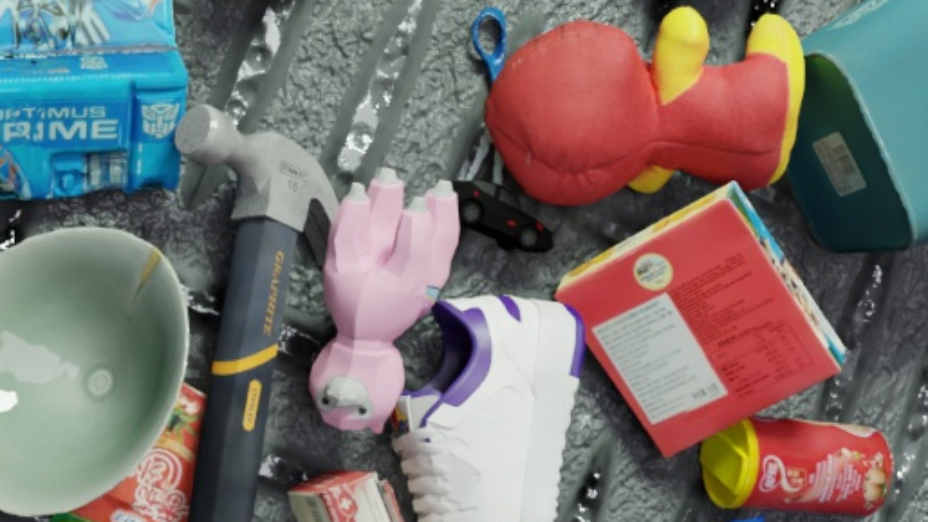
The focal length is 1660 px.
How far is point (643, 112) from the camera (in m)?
1.066
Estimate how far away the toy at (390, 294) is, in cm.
105.0
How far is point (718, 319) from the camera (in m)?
1.106
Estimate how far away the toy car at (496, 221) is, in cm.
112.0
